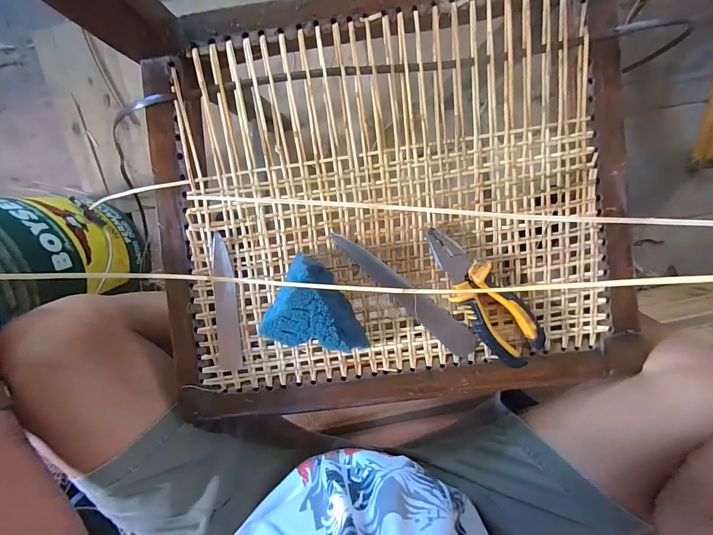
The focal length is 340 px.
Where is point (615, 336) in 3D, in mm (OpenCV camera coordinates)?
(269, 71, 348)

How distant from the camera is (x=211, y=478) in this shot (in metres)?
0.369

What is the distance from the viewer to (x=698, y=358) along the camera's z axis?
325 mm

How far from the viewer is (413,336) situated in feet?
1.142

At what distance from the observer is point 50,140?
74.9 cm

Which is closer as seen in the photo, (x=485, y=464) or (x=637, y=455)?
(x=637, y=455)

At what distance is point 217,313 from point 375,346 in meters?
0.165

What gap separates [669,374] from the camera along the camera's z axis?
330mm

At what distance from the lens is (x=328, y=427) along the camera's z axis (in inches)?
23.21

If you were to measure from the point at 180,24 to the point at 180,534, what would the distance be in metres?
0.506

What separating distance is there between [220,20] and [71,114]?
2.125 feet

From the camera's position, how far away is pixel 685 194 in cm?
76.1

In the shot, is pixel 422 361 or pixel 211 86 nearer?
pixel 211 86

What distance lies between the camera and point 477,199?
325 mm

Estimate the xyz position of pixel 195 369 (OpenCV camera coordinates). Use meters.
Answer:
(-0.168, 0.106, 0.351)

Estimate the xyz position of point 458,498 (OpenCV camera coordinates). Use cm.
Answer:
(10.7, 24.2, 35.3)

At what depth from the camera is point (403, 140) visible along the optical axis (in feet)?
1.036

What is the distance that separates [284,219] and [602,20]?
1.116 feet

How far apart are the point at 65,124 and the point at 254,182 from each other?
0.687 meters

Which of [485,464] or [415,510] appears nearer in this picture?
[415,510]

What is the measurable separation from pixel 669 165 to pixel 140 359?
1074 mm

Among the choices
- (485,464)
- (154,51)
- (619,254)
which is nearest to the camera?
(154,51)

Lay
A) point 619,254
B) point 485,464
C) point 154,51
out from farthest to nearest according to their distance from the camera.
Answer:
point 485,464, point 619,254, point 154,51
